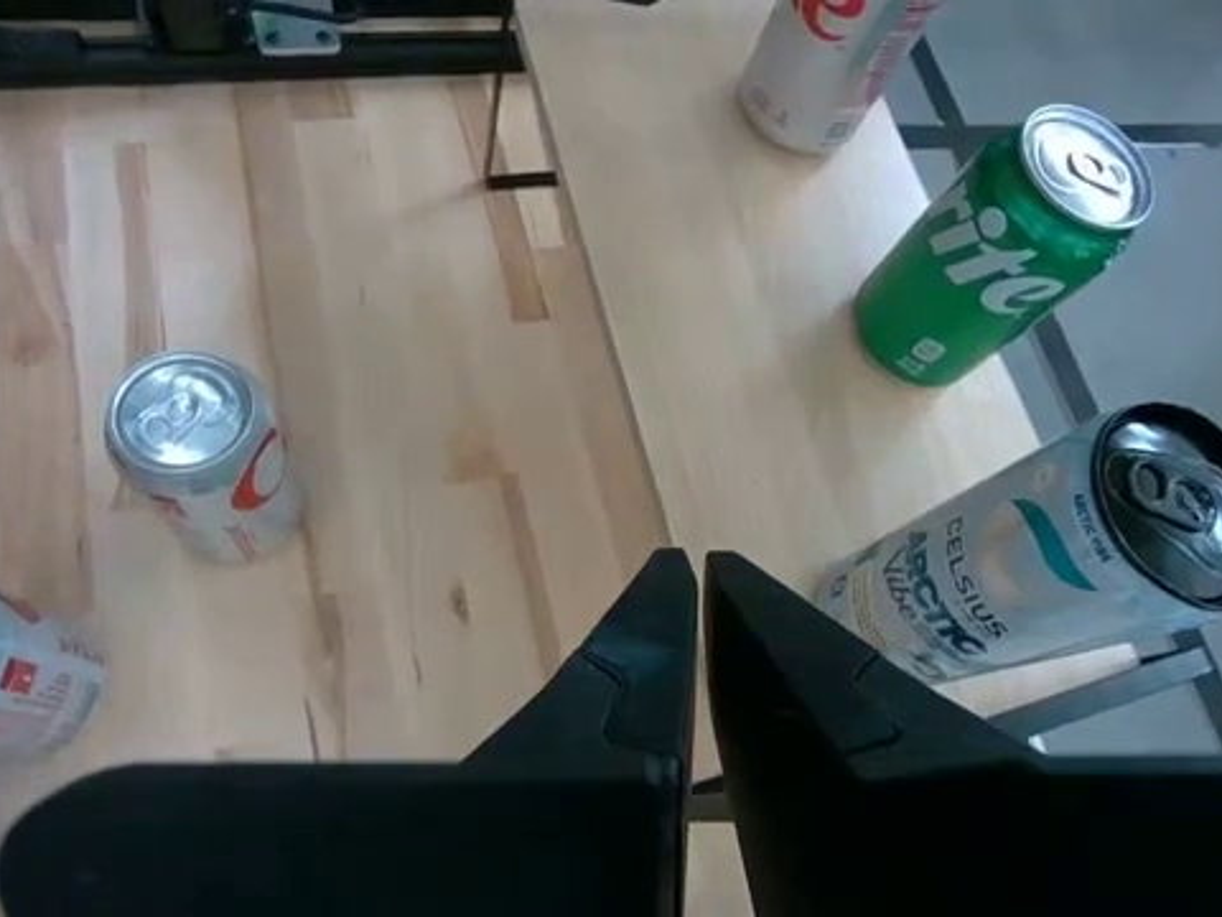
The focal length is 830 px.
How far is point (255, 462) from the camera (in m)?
0.34
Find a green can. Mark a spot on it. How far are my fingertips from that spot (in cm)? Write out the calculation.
Where the fingertips would meet: pixel (716, 590), depth: about 10.9 cm
Green can: pixel (1024, 230), depth: about 28.9 cm
Ahead = object depth - fingertip depth = 28.9 - 10.9 = 18.0 cm
Right of the fingertips: about 12.6 cm
Down from the fingertips: about -9.5 cm
Total distance = sqrt(ahead^2 + right^2 + down^2) = sqrt(18.0^2 + 12.6^2 + (-9.5)^2) = 23.9 cm
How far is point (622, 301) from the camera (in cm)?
36.8
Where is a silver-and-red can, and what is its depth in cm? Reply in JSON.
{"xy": [192, 434], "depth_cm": 32.6}
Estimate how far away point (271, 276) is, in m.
0.49
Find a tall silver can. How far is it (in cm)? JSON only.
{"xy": [1108, 546], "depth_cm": 19.3}
